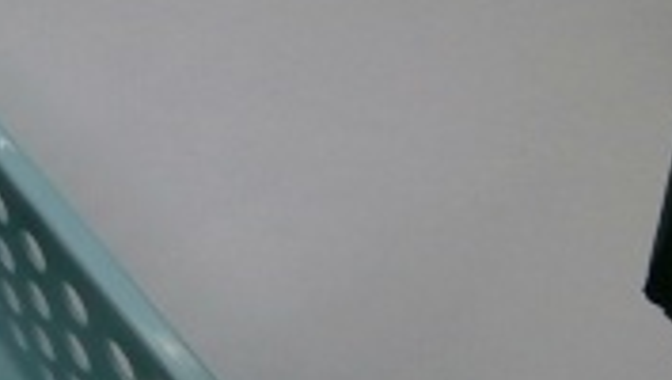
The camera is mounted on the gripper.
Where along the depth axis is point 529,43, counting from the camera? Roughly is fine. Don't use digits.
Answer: Thirty-two centimetres.
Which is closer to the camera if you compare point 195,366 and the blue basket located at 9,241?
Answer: Point 195,366.
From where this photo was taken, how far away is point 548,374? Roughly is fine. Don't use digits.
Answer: Twenty-three centimetres.
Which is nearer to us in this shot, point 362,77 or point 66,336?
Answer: Point 66,336.
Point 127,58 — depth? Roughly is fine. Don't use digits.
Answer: Twenty-nine centimetres.
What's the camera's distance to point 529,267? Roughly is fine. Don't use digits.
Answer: Twenty-five centimetres.
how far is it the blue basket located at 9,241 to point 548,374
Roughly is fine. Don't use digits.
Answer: Fourteen centimetres.
